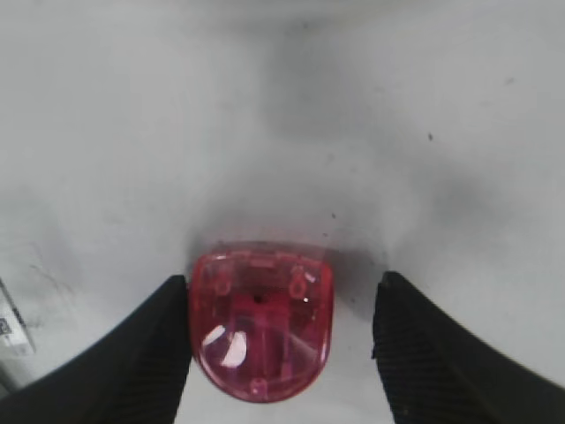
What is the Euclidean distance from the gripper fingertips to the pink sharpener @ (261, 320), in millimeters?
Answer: Approx. 14 millimeters.
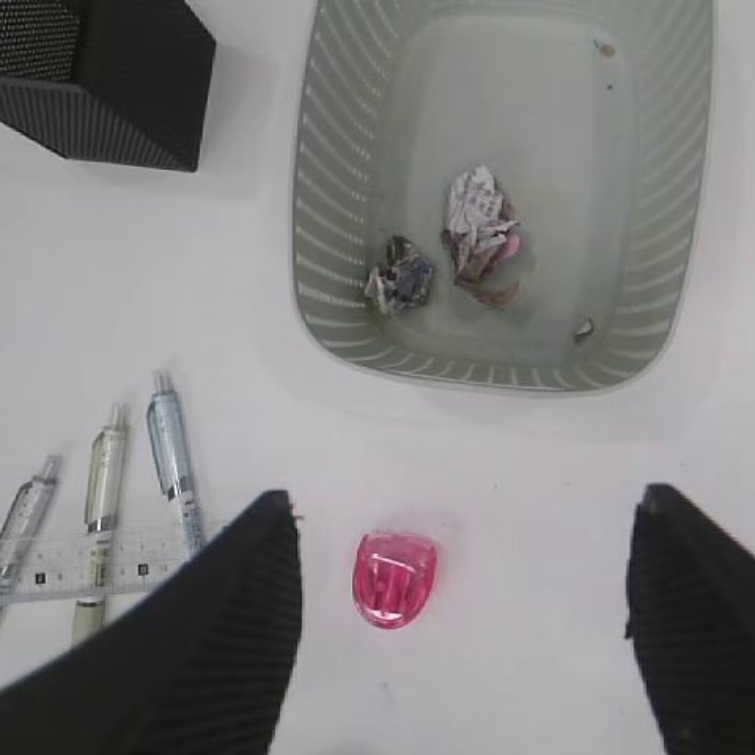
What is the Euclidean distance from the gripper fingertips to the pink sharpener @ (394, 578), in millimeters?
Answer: Approx. 251 millimeters.
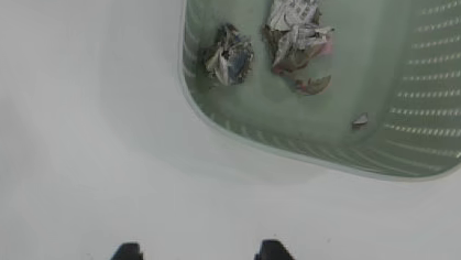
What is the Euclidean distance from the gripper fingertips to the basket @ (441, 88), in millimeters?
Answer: Approx. 227 millimeters.
